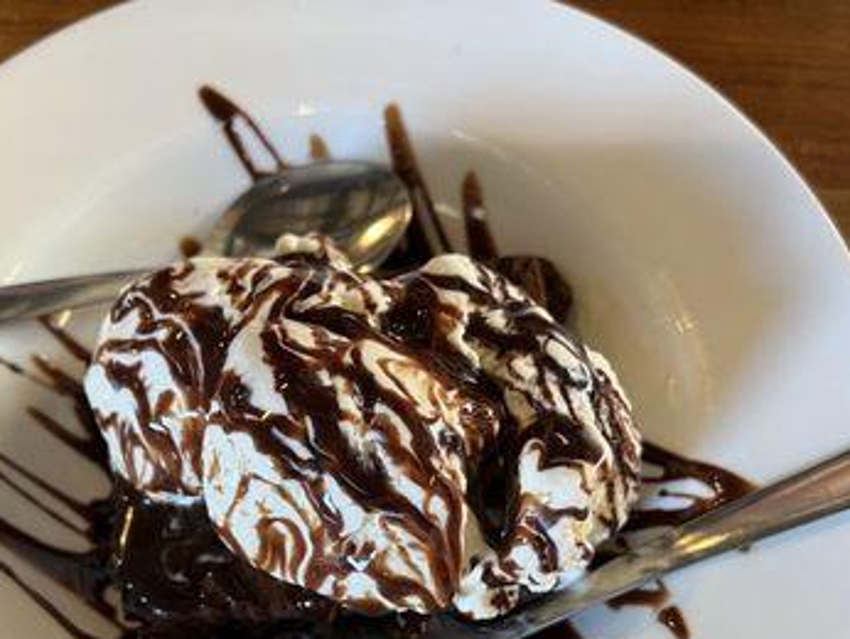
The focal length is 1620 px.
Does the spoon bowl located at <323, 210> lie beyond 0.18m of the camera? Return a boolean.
True
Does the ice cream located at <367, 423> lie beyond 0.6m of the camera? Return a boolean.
False
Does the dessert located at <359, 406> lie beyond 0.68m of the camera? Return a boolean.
False
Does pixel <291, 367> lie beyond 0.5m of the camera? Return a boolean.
False
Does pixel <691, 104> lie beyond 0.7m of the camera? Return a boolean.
False
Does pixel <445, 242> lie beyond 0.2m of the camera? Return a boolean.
True
